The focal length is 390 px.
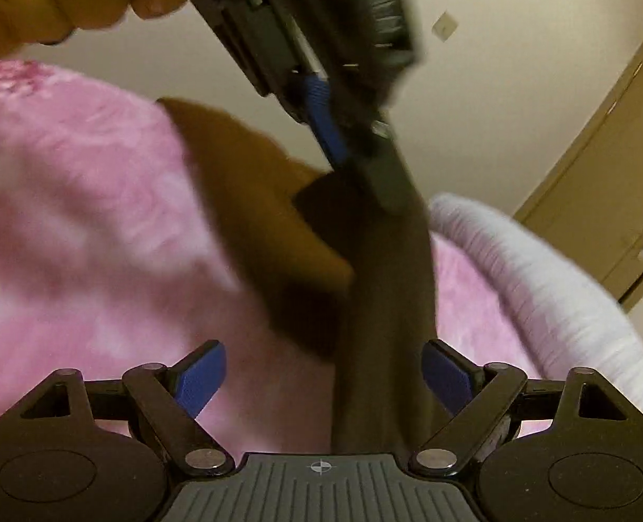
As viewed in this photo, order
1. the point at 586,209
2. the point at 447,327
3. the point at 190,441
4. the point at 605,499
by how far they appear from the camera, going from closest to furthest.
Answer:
the point at 605,499
the point at 190,441
the point at 447,327
the point at 586,209

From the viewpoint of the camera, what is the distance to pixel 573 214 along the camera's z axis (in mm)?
2095

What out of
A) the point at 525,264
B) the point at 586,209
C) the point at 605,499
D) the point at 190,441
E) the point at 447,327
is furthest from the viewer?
the point at 586,209

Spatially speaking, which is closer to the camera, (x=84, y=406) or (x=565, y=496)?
(x=565, y=496)

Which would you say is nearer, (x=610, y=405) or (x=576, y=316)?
(x=610, y=405)

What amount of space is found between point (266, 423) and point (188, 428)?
13.7cm

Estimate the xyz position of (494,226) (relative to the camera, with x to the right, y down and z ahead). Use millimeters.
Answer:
(357, -70, 754)

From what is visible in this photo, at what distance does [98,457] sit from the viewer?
0.056 metres

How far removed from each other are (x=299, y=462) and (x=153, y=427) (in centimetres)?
3.1

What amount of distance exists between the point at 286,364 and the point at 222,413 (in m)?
0.059

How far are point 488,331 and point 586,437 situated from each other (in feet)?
1.659

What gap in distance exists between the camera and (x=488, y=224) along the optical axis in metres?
0.761

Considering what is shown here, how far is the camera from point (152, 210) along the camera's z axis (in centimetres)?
25.2

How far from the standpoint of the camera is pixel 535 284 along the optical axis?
0.639 m

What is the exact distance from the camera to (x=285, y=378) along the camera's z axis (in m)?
0.227

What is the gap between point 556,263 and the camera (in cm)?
67.9

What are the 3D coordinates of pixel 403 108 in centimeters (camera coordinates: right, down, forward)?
(39.5, -73.2, 176.3)

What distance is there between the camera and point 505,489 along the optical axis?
0.051 metres

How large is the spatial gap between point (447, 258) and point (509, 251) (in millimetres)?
170

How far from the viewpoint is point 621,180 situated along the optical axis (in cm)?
183.7

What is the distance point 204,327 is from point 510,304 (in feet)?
1.985

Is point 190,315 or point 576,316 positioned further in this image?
point 576,316

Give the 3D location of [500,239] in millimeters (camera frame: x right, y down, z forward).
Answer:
(357, -42, 726)
